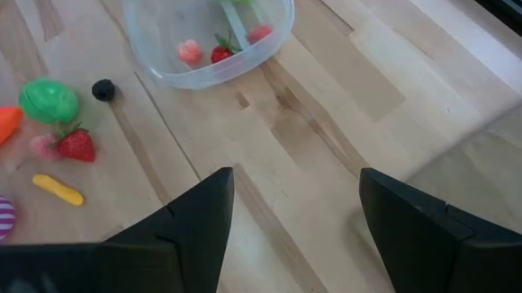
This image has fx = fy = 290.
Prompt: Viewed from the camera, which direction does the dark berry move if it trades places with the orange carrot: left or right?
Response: left

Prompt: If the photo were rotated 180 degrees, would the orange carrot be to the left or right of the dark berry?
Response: right

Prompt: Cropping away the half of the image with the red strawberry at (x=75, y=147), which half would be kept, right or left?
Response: right

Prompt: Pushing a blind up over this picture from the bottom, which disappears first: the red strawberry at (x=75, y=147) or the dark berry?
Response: the red strawberry

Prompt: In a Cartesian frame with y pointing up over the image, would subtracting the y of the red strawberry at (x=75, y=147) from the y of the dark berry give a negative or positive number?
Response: positive

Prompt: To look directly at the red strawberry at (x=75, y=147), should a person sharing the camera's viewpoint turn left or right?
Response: left

